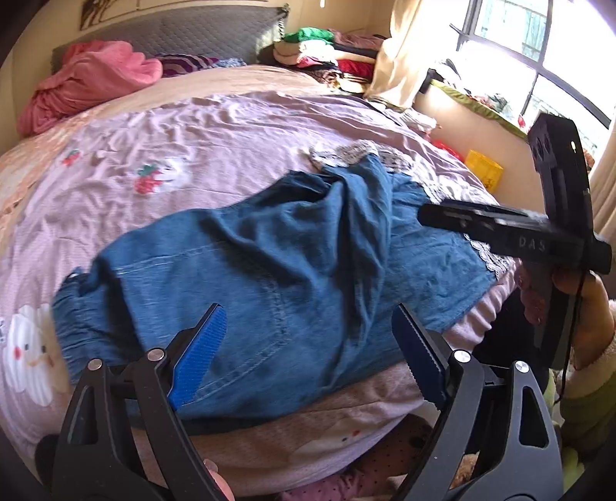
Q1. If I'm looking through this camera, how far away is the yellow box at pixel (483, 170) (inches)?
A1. around 45.1 inches

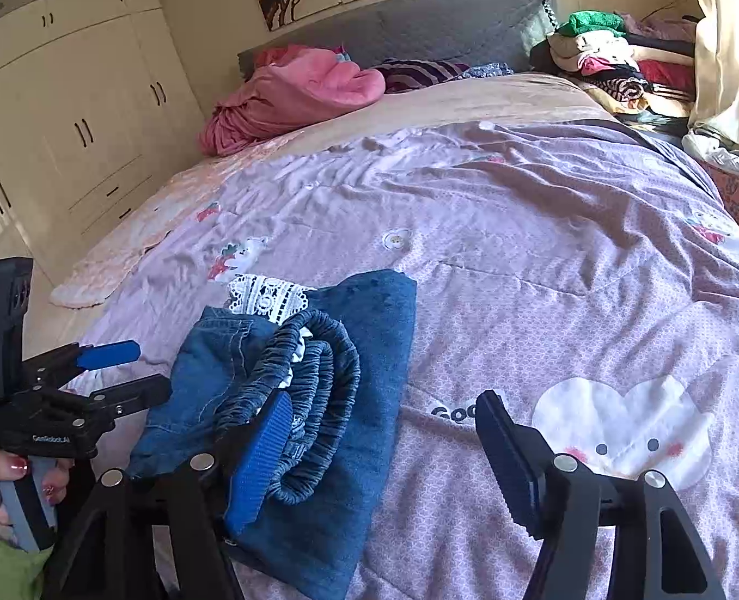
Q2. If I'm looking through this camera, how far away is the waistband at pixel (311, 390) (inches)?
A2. around 6.7 inches

